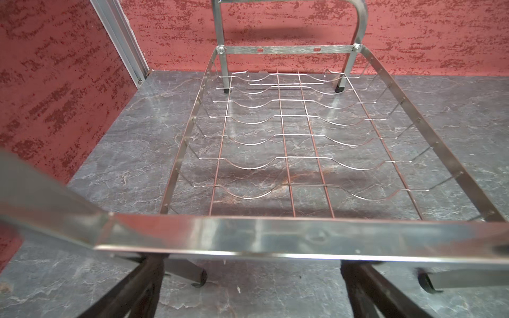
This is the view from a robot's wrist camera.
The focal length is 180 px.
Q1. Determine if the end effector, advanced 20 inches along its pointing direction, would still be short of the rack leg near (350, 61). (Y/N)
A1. N.

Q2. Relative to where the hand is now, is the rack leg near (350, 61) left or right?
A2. Right.

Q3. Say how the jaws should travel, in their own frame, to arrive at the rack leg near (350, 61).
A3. 6.8 inches to the right, 3.5 inches up, 11.0 inches forward.

